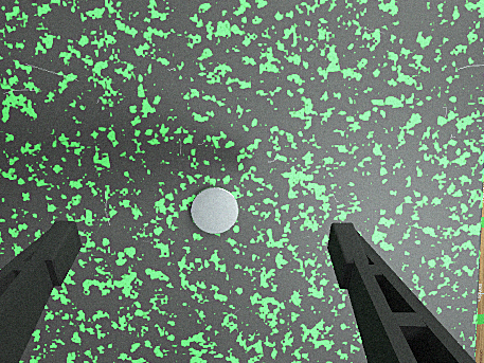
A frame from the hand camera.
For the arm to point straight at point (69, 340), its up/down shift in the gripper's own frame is 7.4 centimetres down.
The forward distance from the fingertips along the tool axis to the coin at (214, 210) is 3.6 centimetres.
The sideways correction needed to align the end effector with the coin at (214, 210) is 0.1 centimetres right.
